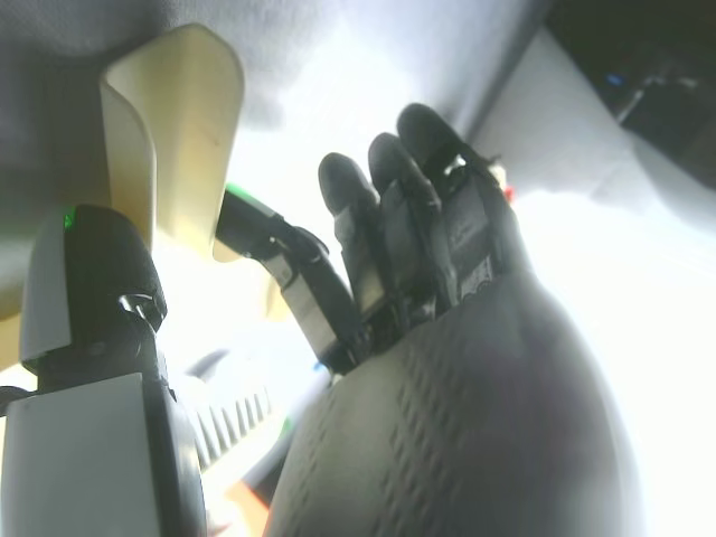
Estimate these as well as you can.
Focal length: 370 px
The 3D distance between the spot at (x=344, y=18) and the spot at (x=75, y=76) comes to 10.0 cm.
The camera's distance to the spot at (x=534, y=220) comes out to 38.8 cm.
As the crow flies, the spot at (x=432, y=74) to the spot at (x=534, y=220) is 21.1 cm.
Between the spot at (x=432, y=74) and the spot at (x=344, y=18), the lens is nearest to the spot at (x=344, y=18).
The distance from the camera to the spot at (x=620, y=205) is 33.7 cm.
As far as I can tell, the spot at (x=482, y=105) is 34.7 cm from the camera.
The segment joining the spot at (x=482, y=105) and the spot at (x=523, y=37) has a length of 6.1 cm.
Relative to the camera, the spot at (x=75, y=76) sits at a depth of 8.7 cm.
